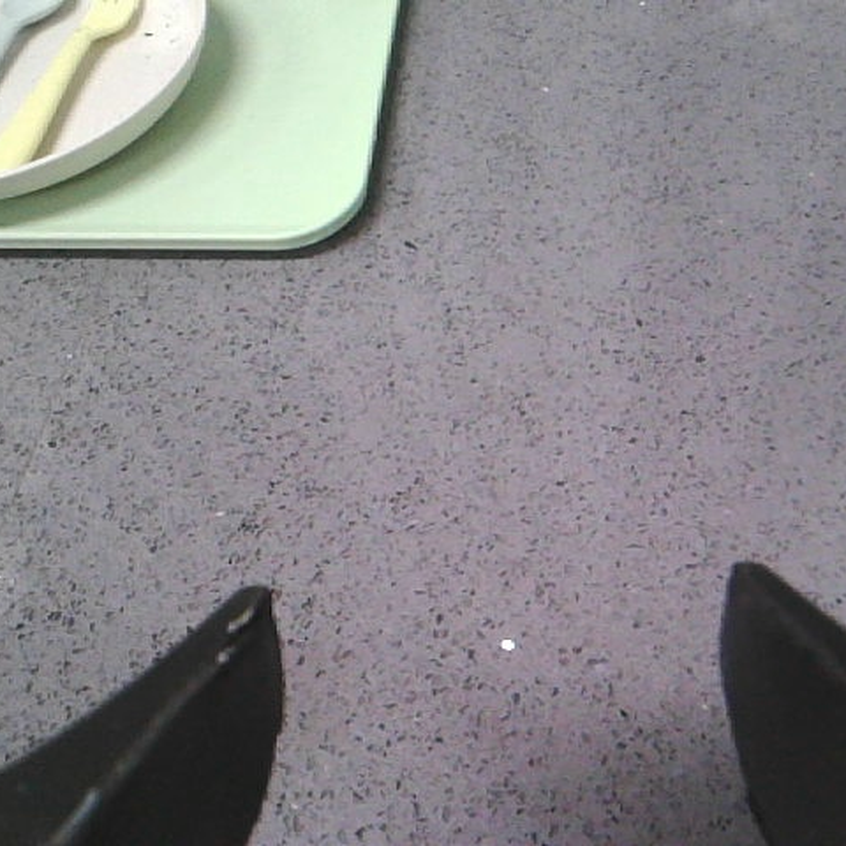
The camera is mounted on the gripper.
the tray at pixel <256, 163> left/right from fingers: 0.108 m to the left
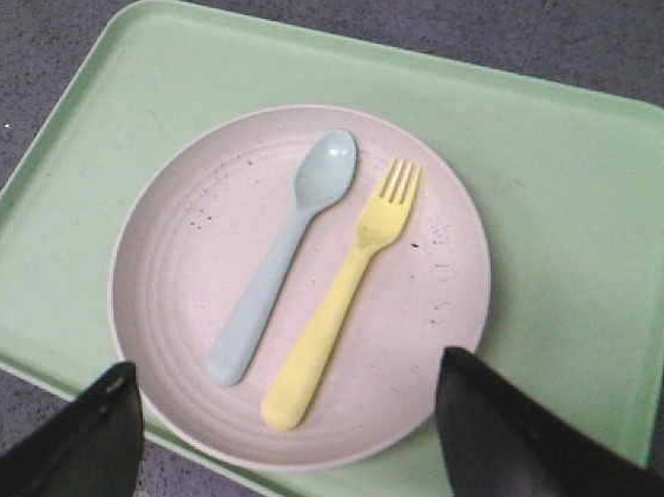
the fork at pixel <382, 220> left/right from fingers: 0.052 m to the right
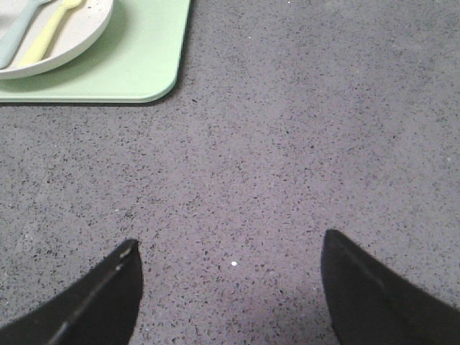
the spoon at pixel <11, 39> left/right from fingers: 0.261 m to the left
